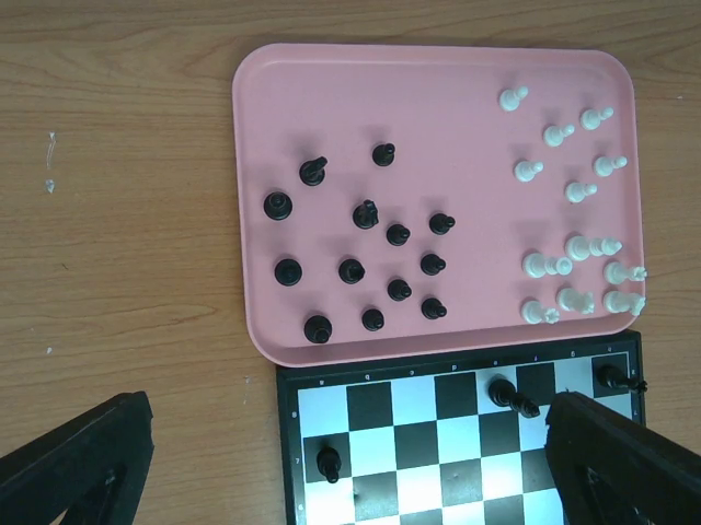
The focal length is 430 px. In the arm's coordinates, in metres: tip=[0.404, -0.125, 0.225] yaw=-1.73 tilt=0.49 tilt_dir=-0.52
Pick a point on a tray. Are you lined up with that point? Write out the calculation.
Tray: at (460, 111)
Spot straight below the gripper: (295, 322)
Gap right in the picture: about 0.124 m
Gap up in the picture: about 0.157 m
Picture right, in the arm's axes = (cos(yaw), sin(yaw)) = (cos(-1.73), sin(-1.73)) = (-0.159, -0.987)
Picture up, in the arm's axes = (-sin(yaw), cos(yaw)) = (0.987, -0.159)
Move = gap right * picture right + gap up * picture up = 0.124 * (-0.159, -0.987) + 0.157 * (0.987, -0.159) = (0.135, -0.147) m
Goal = tip + move = (0.404, -0.125) + (0.135, -0.147) = (0.539, -0.272) m
Distance to move = sqrt(0.135^2 + (-0.147)^2) = 0.200 m
Lined up (within 0.02 m)? 0.200 >= 0.02, so no
